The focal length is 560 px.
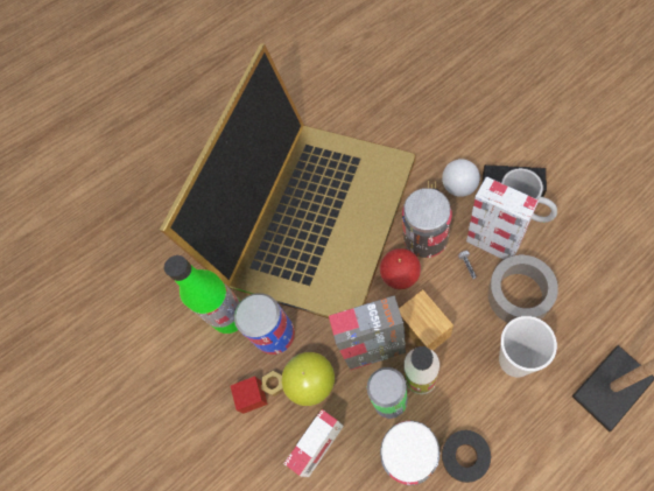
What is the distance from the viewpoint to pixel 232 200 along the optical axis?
930 mm

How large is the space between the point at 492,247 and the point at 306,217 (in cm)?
33.2

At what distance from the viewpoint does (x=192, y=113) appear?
115.5cm

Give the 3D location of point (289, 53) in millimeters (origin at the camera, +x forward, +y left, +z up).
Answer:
(1188, 77, 404)

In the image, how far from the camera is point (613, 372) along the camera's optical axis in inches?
32.42

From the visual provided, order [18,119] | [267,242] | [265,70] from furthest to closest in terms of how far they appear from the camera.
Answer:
[18,119] → [267,242] → [265,70]

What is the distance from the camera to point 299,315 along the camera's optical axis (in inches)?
37.56

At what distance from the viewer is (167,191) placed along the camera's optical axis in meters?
1.089

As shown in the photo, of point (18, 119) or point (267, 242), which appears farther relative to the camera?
point (18, 119)

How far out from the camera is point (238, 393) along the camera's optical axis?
878 mm

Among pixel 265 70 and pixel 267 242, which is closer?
pixel 265 70

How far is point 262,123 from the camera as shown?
3.147ft

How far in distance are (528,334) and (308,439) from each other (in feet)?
1.175

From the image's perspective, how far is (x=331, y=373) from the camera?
85.7cm

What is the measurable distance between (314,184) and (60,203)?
0.472 meters

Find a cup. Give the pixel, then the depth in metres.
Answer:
[526, 346], 0.866 metres

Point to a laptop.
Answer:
(288, 201)

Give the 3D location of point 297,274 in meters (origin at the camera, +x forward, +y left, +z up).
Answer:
(0.970, 0.048, -0.049)

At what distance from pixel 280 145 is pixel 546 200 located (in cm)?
47.7

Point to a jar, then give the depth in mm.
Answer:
[409,453], 698 mm
